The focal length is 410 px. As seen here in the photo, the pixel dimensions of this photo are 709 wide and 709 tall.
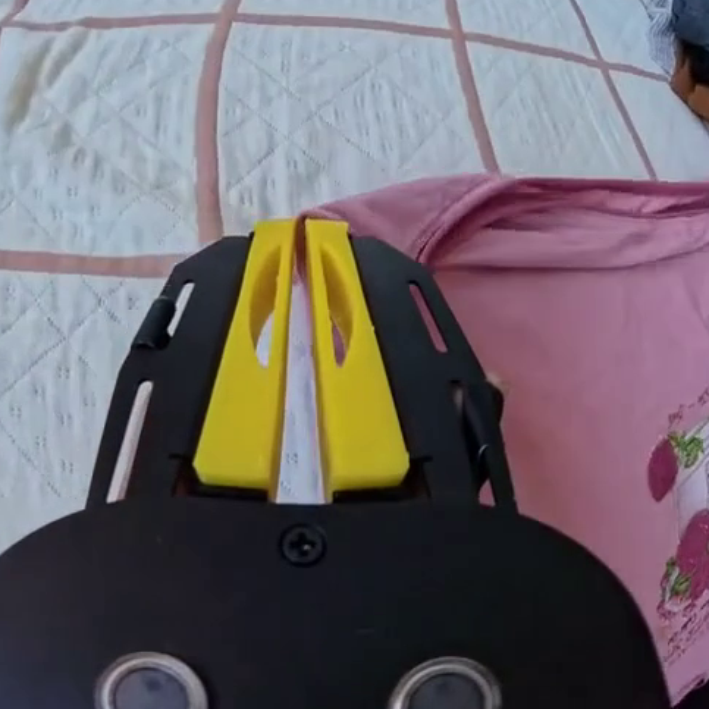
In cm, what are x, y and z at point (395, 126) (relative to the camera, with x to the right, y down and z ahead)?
(3.2, -15.2, 25.1)

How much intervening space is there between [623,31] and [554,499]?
54.7 centimetres

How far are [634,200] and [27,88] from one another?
0.493m

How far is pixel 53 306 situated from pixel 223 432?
18.3 cm

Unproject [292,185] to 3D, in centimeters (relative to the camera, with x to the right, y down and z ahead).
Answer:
(-3.6, -9.9, 22.6)

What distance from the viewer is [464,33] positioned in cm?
28.3

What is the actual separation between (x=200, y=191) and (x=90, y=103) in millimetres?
109

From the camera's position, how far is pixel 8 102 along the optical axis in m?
0.178

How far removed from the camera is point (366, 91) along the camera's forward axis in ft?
0.814

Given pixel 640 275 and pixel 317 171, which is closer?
pixel 317 171

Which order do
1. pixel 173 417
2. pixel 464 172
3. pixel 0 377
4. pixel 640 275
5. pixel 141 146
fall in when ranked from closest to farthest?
pixel 173 417
pixel 0 377
pixel 141 146
pixel 464 172
pixel 640 275

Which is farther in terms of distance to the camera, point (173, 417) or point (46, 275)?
point (46, 275)

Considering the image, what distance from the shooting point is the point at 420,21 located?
0.890ft

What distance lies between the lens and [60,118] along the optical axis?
0.190 meters

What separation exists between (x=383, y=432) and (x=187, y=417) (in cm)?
3.5

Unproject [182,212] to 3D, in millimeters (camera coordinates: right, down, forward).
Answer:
(-96, -77, 207)

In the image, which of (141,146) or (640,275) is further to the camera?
(640,275)

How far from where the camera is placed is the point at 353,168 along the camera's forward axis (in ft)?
0.784

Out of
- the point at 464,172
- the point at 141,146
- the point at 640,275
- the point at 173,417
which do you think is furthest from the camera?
the point at 640,275

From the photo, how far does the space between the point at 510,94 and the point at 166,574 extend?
370 mm

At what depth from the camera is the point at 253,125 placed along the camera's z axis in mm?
224

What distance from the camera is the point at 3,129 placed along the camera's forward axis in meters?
0.177

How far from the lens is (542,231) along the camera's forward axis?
27.4cm
